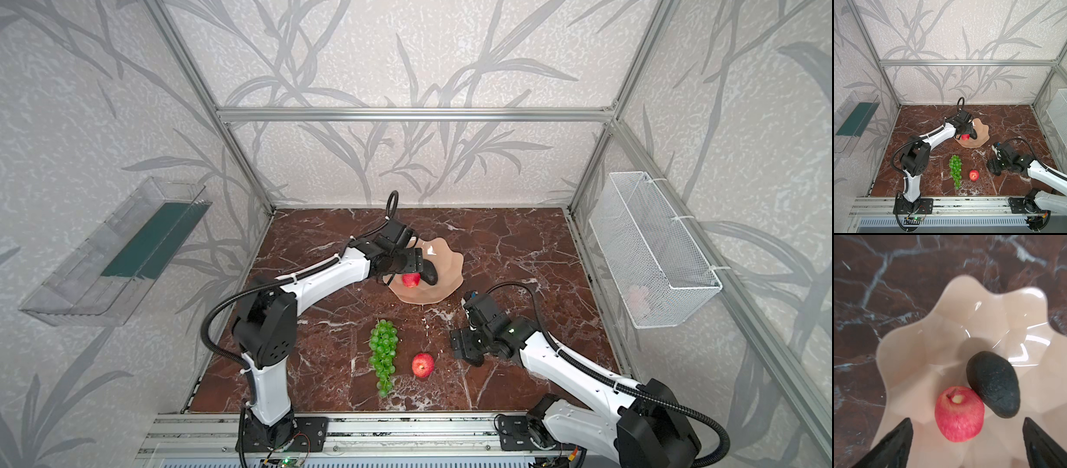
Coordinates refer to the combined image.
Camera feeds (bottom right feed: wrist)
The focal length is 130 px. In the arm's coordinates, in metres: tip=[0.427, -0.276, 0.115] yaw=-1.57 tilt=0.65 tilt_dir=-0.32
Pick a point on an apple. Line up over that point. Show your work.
Apple: at (959, 414)
Spot straight below the gripper: (956, 411)
Error right in the image ≈ 0.002 m
Error up in the image ≈ -0.003 m
Image right, in the arm's axes = (cos(yaw), sin(yaw)) = (cos(-1.57), sin(-1.57)) = (0.001, -1.000)
Image up, in the arm's axes = (-sin(yaw), cos(yaw)) = (1.000, 0.001)
Move = error right × image right + error up × image up = 0.002 × (0.001, -1.000) + (-0.003) × (1.000, 0.001) = (-0.003, -0.002) m
Target = tip + move = (0.427, -0.276) + (-0.003, -0.002) = (0.424, -0.278) m
Distance to move = √((-0.003)² + (-0.002)²) = 0.004 m
Lined up before moving (within 0.02 m)? 0.004 < 0.02, so yes
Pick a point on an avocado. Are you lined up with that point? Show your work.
Avocado: at (993, 384)
Spot straight below the gripper: (956, 411)
Error right in the image ≈ 0.041 m
Error up in the image ≈ 0.023 m
Image right, in the arm's axes = (cos(yaw), sin(yaw)) = (cos(-1.57), sin(-1.57)) = (0.001, -1.000)
Image up, in the arm's axes = (-sin(yaw), cos(yaw)) = (1.000, 0.001)
Move = error right × image right + error up × image up = 0.041 × (0.001, -1.000) + 0.023 × (1.000, 0.001) = (0.023, -0.041) m
Target = tip + move = (0.427, -0.276) + (0.023, -0.041) = (0.450, -0.317) m
Distance to move = √(0.023² + (-0.041)²) = 0.047 m
Lined up (within 0.02 m)? 0.047 ≥ 0.02, so no
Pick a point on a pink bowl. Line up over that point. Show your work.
Pink bowl: at (963, 315)
Spot straight below the gripper: (956, 411)
Error right in the image ≈ 0.010 m
Error up in the image ≈ 0.101 m
Image right, in the arm's axes = (cos(yaw), sin(yaw)) = (cos(-1.57), sin(-1.57)) = (0.001, -1.000)
Image up, in the arm's axes = (-sin(yaw), cos(yaw)) = (1.000, 0.001)
Move = error right × image right + error up × image up = 0.010 × (0.001, -1.000) + 0.101 × (1.000, 0.001) = (0.101, -0.010) m
Target = tip + move = (0.427, -0.276) + (0.101, -0.010) = (0.528, -0.286) m
Distance to move = √(0.101² + (-0.010)²) = 0.101 m
Lined up before moving (within 0.02 m)? 0.101 ≥ 0.02, so no
